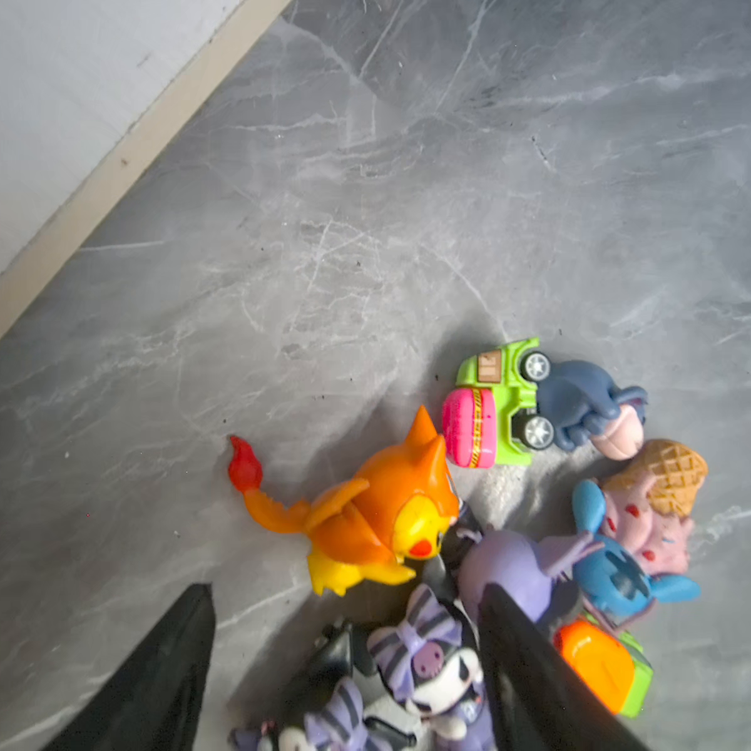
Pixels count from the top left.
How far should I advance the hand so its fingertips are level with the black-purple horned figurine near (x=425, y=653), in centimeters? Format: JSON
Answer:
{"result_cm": 3}
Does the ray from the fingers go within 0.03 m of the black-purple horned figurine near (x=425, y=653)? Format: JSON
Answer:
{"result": false}
